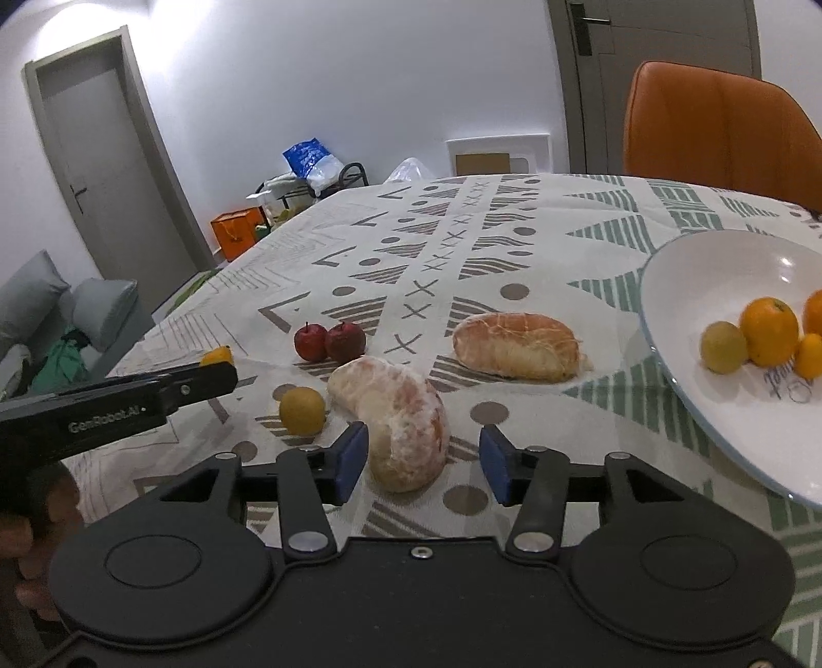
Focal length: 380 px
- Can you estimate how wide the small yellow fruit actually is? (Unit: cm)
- That'd be about 2.6 centimeters.
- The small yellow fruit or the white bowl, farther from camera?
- My answer is the small yellow fruit.
